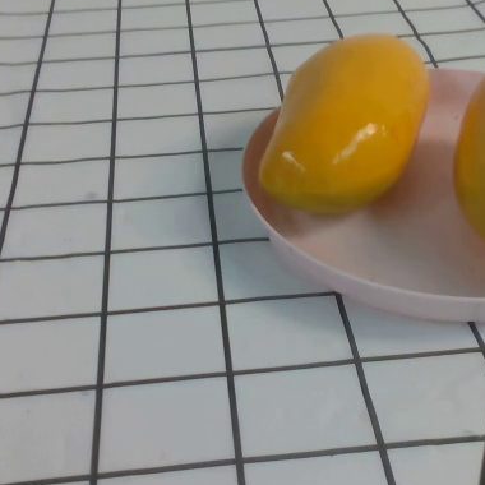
How wide does the plump orange-yellow mango-like fruit at <352, 110> measure?
A) 0.061 meters
B) 0.106 meters
C) 0.020 meters
D) 0.035 meters
A) 0.061 meters
What's the depth of the plump orange-yellow mango-like fruit at <352, 110> in this frame?
A) 0.221 meters
B) 0.321 meters
B) 0.321 meters
